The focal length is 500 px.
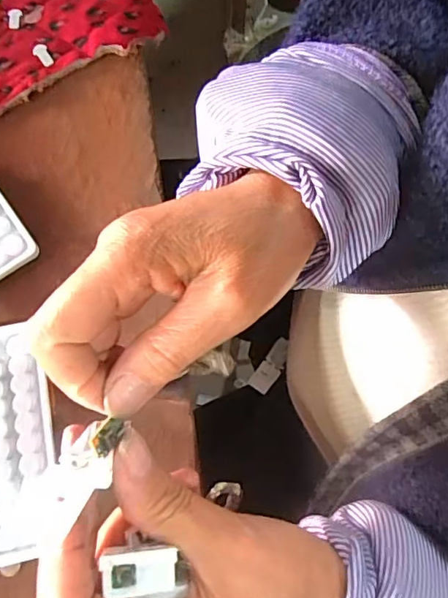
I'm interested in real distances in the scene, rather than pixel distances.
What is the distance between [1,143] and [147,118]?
4.14 inches

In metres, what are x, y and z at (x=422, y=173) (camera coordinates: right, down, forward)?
(0.088, -0.057, 0.223)

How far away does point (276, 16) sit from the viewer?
128.1cm

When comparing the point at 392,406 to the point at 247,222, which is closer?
the point at 247,222

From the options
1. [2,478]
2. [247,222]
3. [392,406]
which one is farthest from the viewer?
[392,406]

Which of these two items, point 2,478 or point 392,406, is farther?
point 392,406

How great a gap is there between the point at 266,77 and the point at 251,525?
0.654 ft

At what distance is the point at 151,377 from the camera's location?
0.192 metres

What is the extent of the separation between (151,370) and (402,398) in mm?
181

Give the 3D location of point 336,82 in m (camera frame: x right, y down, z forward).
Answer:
(0.053, -0.103, 0.231)

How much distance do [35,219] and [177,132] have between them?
1.767 ft

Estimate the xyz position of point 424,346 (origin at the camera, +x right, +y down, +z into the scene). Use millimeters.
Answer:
(109, 25, 278)

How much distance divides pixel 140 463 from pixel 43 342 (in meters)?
0.057

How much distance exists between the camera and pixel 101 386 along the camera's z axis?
7.55 inches

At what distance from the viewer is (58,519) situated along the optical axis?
16.9 centimetres

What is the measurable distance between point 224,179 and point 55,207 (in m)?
0.147

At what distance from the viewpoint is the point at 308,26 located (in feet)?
0.889

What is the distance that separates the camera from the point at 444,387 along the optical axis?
249 mm

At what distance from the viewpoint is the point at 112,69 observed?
363mm

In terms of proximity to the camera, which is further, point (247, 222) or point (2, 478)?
point (2, 478)

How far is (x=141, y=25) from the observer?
14.63 inches

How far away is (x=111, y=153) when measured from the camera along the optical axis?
0.343m

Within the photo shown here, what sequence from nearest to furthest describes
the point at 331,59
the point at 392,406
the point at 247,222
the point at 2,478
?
the point at 247,222
the point at 331,59
the point at 2,478
the point at 392,406
